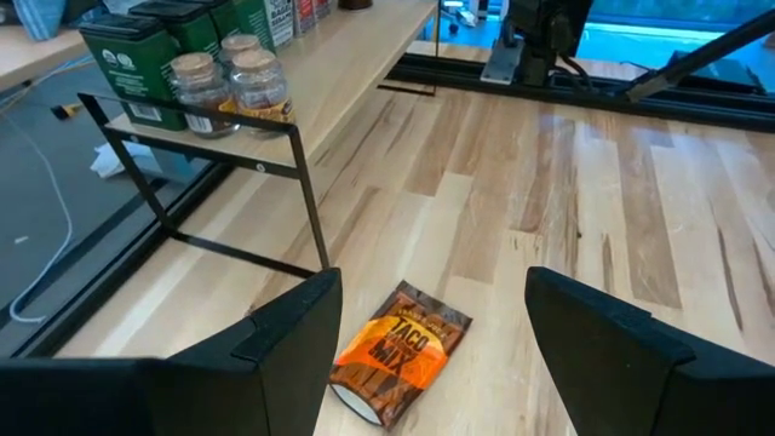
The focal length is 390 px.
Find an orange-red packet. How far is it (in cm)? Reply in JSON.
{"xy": [389, 365], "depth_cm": 31.9}
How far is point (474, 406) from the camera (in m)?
0.314
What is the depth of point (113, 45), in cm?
28.3
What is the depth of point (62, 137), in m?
2.002
